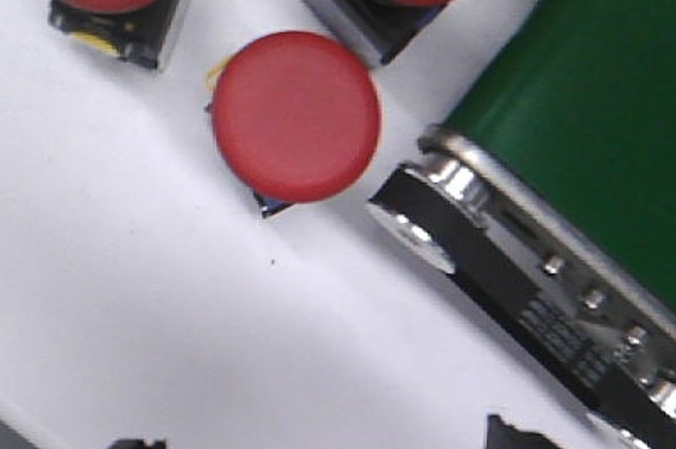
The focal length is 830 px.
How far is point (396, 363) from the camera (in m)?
0.268
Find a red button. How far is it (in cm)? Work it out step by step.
Pixel: (294, 98)
Opposite edges: (296, 32), (296, 201)
Apparent size = 201 − 32 = 169 px
Actual size ≈ 3.7 cm
Distance = focal length × actual size / apparent size = 830 × 3.7 / 169 = 18.2 cm
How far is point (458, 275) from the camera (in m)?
0.209
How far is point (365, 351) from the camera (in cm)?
26.6
